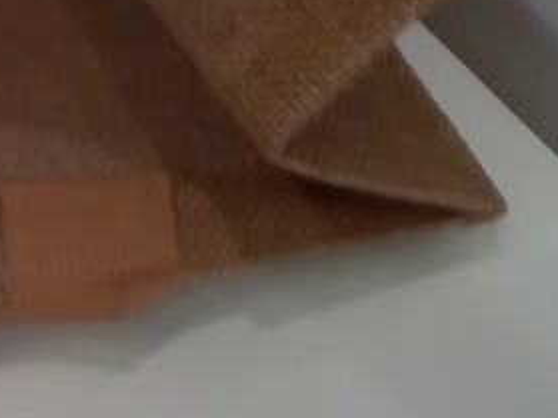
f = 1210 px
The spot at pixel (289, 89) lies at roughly 9.7 inches from the camera.
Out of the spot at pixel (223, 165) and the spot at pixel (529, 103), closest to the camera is the spot at pixel (223, 165).
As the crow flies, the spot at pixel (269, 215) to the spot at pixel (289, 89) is 2.1 inches.
